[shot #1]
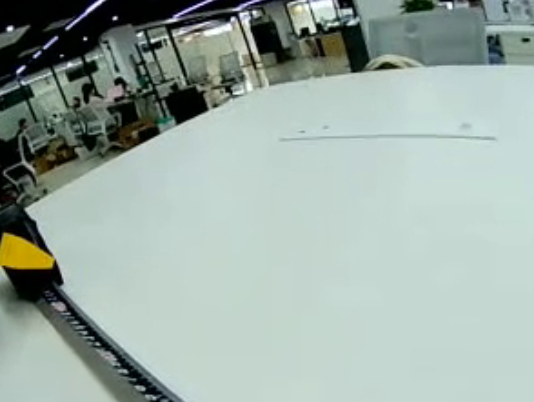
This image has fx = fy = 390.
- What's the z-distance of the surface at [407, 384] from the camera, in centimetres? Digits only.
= 14.5
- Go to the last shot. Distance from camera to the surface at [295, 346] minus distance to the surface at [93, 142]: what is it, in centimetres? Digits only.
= -464.9
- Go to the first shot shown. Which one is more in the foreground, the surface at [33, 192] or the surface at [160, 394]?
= surface at [160, 394]
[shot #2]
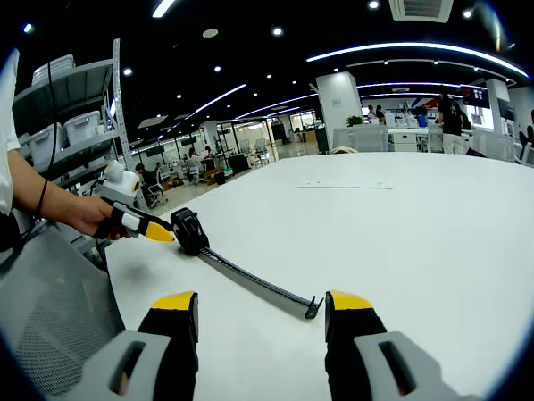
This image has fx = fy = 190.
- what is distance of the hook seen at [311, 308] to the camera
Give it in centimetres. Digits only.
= 16.0
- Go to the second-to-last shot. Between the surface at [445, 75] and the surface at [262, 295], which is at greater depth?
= surface at [445, 75]
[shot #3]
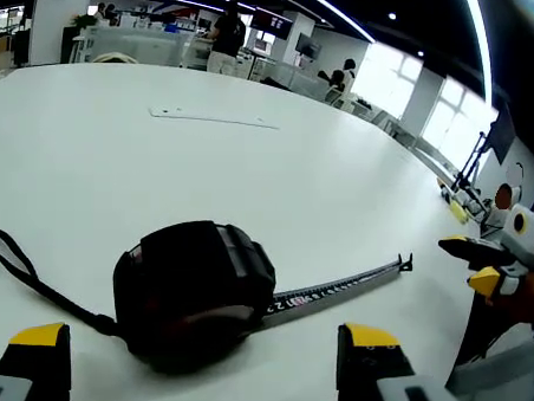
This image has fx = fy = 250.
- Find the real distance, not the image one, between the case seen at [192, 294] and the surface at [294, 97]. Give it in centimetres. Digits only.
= 118.8
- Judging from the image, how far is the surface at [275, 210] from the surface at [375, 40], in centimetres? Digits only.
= 707.7
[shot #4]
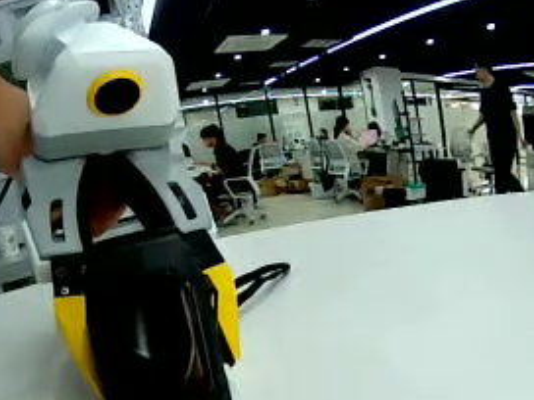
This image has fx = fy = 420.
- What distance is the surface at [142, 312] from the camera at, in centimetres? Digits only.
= 12.5
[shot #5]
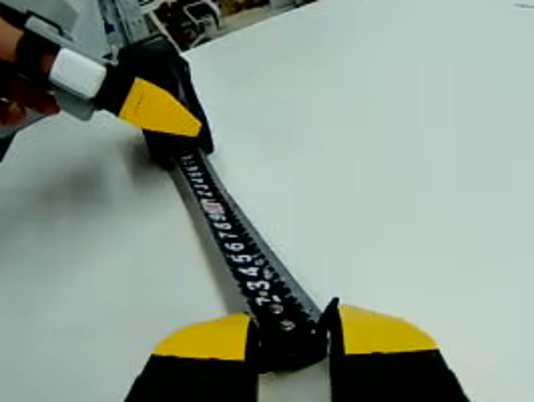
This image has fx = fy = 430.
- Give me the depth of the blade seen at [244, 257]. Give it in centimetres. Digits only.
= 16.2
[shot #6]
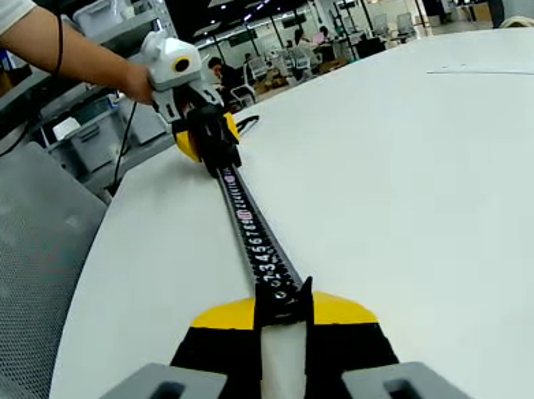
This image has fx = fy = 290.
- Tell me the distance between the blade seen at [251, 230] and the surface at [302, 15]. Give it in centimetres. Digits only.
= 595.4
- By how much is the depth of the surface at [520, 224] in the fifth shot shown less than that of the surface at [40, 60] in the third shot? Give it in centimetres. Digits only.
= 243.3
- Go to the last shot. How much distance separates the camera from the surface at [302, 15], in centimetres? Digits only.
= 484.3
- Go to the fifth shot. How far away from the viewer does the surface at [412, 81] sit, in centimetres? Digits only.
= 28.5
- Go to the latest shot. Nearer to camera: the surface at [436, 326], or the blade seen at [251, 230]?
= surface at [436, 326]
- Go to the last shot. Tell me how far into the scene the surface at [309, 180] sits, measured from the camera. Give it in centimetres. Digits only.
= 24.9
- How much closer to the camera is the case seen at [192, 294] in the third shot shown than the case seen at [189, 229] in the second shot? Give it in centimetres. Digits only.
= 24.1
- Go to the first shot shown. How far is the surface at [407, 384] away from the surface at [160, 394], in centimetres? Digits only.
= 11.2
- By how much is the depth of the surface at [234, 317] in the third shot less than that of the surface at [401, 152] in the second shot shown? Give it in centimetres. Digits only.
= 67.5
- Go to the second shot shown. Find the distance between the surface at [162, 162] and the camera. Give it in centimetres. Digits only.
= 504.7
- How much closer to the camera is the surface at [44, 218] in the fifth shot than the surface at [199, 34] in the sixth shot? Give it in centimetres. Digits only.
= 470.9
